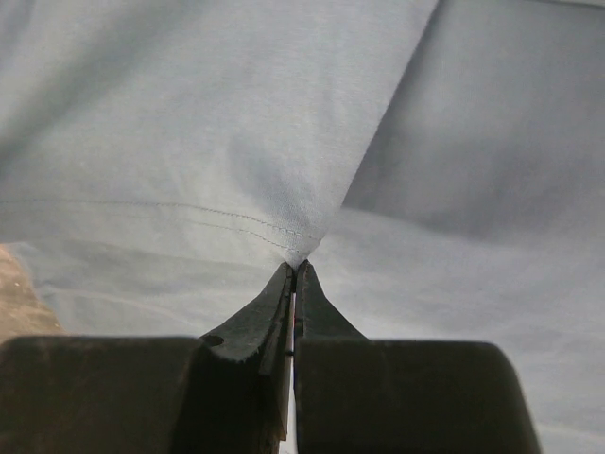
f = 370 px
<question>Estimate the distance that separates the spot at 586,324 and the spot at 401,43.
[A] 16.7 centimeters [B] 36.4 centimeters</question>
<answer>A</answer>
<question>In the actual world, the spot at 267,160 is how far from the spot at 379,71?
[A] 14.3 centimeters [B] 9.2 centimeters [C] 5.9 centimeters [D] 3.8 centimeters</question>
<answer>C</answer>
<question>camera to the spot at 587,213 longer than camera to the spot at 401,43?
[A] Yes [B] No</question>
<answer>A</answer>
